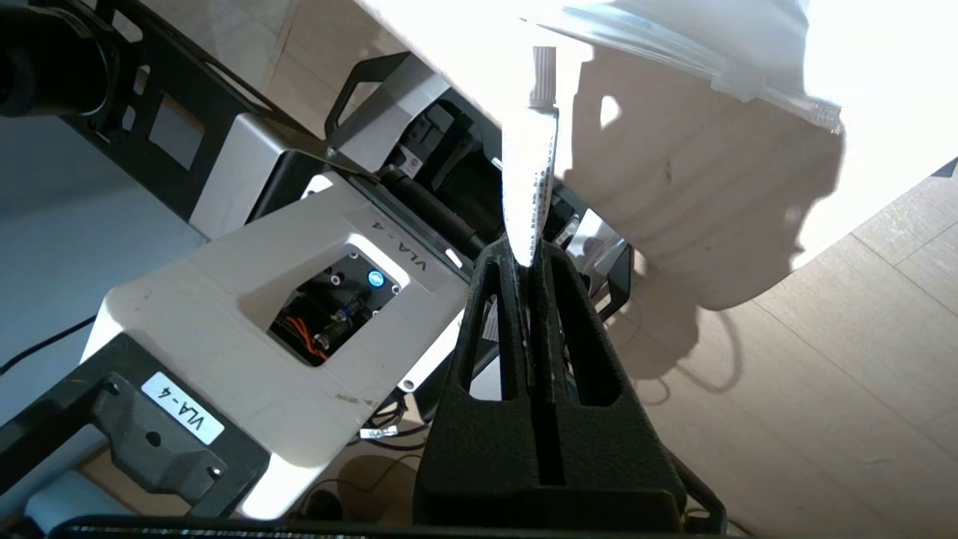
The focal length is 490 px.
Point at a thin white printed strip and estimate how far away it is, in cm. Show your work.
Location: (161, 390)
Opposite edges: (148, 379), (215, 436)
Size in the image = sqrt((215 - 148)**2 + (436 - 379)**2) = 88 px
Real size ~ 4.1 cm
Depth = focal length * real size / size in the image = 490 * 4.1 / 88 = 22.8 cm
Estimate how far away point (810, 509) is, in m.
1.100
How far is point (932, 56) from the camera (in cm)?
16.7
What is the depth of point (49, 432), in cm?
20.9
